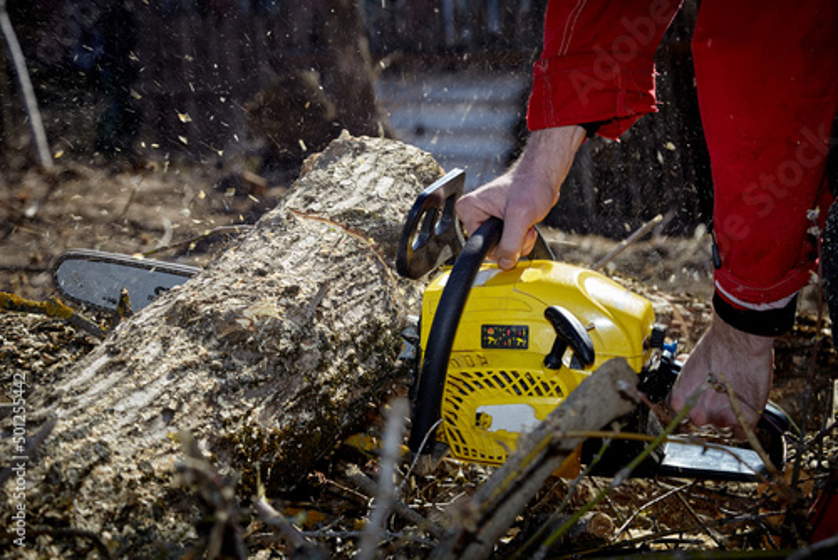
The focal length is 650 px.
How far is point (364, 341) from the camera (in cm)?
72.9
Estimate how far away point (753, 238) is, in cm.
58.0
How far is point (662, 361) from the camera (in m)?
0.62
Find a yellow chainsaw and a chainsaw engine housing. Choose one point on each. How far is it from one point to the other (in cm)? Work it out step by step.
Yellow chainsaw: pixel (533, 347), depth ≈ 58.7 cm
Chainsaw engine housing: pixel (522, 347), depth ≈ 58.9 cm
Offset in the image plane ≈ 1.0 cm
Depth offset = 58.9 − 58.7 = 0.2 cm
Straight-line distance = √(offset in the image plane² + depth offset²) = √(1.0² + 0.2²) = 1.0 cm
